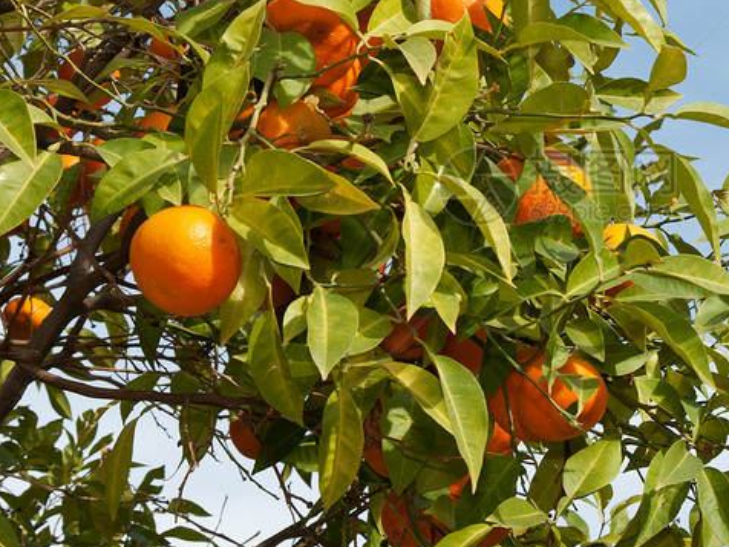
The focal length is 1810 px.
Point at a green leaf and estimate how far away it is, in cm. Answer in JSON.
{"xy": [215, 115], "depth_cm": 119.2}
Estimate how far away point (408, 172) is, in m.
1.291
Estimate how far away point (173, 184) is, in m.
1.279
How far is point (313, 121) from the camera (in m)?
1.363
